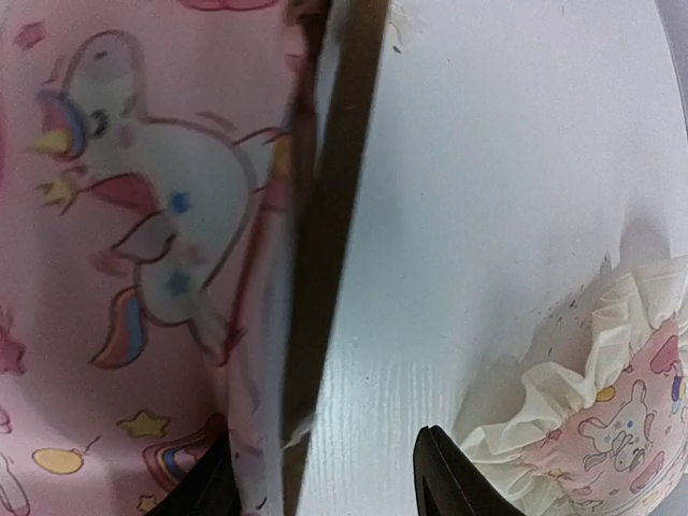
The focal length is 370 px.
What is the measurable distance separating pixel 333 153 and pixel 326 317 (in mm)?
85

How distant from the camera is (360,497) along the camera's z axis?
20.3 centimetres

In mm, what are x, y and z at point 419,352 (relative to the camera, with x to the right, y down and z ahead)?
(47, 52, 198)

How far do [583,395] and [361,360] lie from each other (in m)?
0.135

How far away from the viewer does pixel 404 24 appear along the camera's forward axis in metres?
0.183

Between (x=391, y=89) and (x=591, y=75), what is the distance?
0.154 meters

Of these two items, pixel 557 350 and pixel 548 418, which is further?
pixel 557 350

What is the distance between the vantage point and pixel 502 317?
201 mm

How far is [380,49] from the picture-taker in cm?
18.2

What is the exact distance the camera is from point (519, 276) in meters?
0.200

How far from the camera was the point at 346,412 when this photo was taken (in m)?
0.198

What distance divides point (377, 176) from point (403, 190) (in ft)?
0.051

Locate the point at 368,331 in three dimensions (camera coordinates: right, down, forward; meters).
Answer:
(0.017, 0.039, 0.196)

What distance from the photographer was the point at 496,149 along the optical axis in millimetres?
193

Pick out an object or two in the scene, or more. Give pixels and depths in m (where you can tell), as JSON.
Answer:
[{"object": "pillow", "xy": [613, 409], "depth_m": 0.166}, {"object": "quilt", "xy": [130, 238]}, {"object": "dark foot rail", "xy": [334, 215], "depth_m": 0.186}]

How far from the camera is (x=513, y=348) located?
203mm
